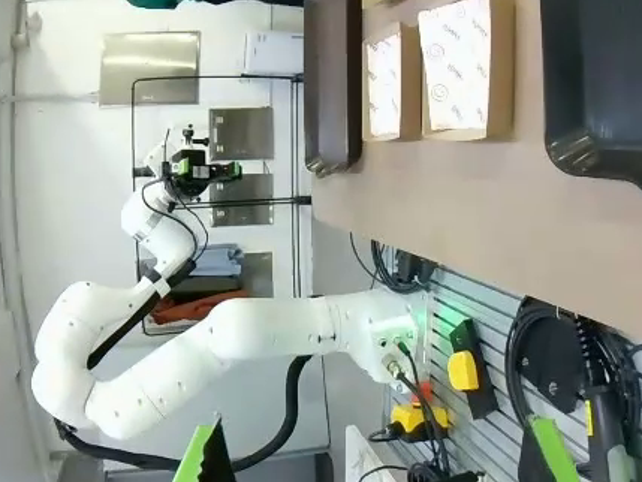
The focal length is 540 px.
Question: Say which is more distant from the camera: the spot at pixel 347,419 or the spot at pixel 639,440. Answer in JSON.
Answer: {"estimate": "spot at pixel 347,419"}

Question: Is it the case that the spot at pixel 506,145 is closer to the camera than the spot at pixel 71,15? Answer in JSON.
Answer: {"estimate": true}

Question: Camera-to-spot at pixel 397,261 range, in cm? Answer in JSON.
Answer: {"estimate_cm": 101.6}

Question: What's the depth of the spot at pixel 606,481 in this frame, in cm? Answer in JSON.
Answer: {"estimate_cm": 45.5}

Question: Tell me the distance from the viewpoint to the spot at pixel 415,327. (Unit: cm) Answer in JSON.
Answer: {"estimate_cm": 98.0}

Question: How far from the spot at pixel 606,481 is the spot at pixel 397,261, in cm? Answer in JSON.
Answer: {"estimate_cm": 61.3}

